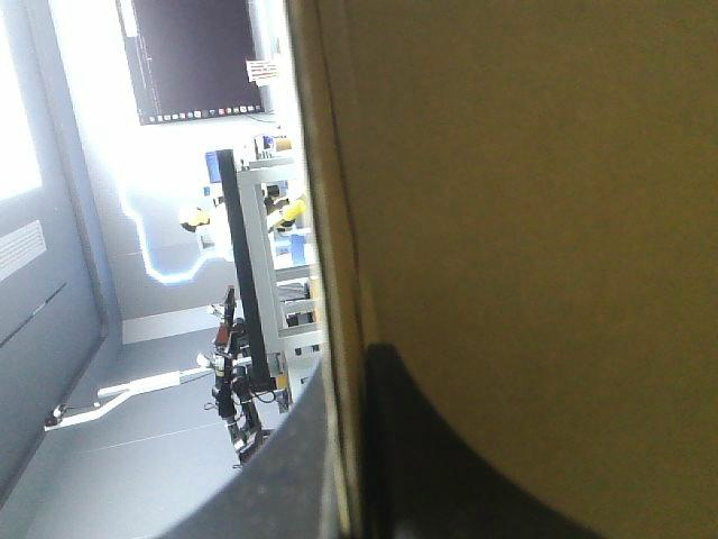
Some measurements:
* **depth at point (47, 184) (m):** 4.30
* **depth of point (150, 253) (m):** 4.82
* **point (176, 407) camera distance (m):** 4.20
